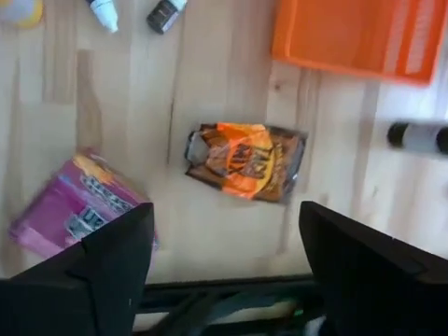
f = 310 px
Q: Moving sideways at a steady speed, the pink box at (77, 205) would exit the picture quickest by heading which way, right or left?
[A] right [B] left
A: B
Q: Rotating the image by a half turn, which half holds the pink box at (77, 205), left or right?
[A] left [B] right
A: B
